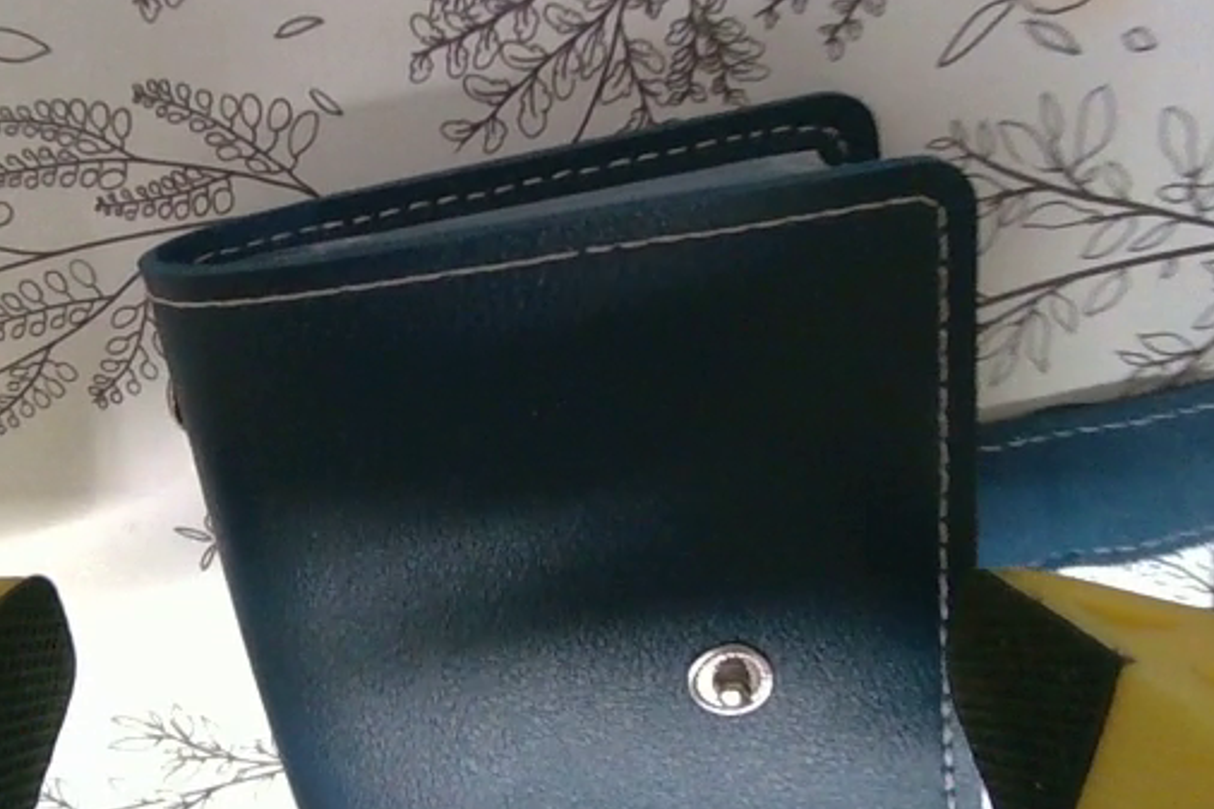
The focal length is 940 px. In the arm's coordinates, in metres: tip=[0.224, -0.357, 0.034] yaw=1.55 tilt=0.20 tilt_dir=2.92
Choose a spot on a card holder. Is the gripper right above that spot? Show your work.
Card holder: pixel (577, 418)
Where the gripper would land: (505, 615)
Error right in the image ≈ 0.007 m
Error up in the image ≈ 0.022 m
Image right, in the arm's axes = (cos(yaw), sin(yaw)) = (cos(1.55), sin(1.55)) = (0.021, 1.000)
Image up, in the arm's axes = (-sin(yaw), cos(yaw)) = (-1.000, 0.021)
Move = error right * image right + error up * image up = 0.007 * (0.021, 1.000) + 0.022 * (-1.000, 0.021) = (-0.022, 0.007) m
Goal = tip + move = (0.224, -0.357) + (-0.022, 0.007) = (0.202, -0.350) m
Length of the move = sqrt((-0.022)^2 + 0.007^2) = 0.023 m
Lined up (within 0.02 m)? 0.023 >= 0.02, so no
